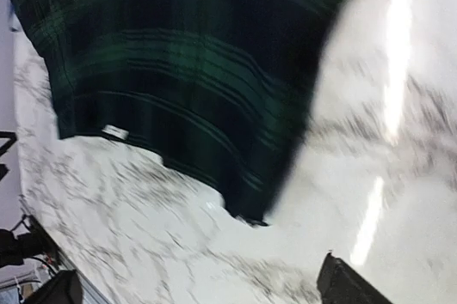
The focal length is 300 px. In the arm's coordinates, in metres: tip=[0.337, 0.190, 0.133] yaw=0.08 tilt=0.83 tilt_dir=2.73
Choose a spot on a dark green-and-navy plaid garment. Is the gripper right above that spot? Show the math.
Dark green-and-navy plaid garment: at (182, 42)
Going straight down, the gripper lands at: (317, 205)
Offset right in the picture ≈ -0.105 m
Offset up in the picture ≈ 0.116 m
Picture right, in the arm's axes = (cos(yaw), sin(yaw)) = (cos(0.08), sin(0.08)) = (0.997, 0.080)
Picture up, in the arm's axes = (-sin(yaw), cos(yaw)) = (-0.080, 0.997)
Move = offset right × picture right + offset up × picture up = -0.105 × (0.997, 0.080) + 0.116 × (-0.080, 0.997) = (-0.114, 0.107) m
Goal = tip + move = (0.337, 0.190) + (-0.114, 0.107) = (0.223, 0.297) m
Length of the move = √((-0.114)² + 0.107²) = 0.156 m
Lined up (within 0.02 m)? 0.156 ≥ 0.02, so no
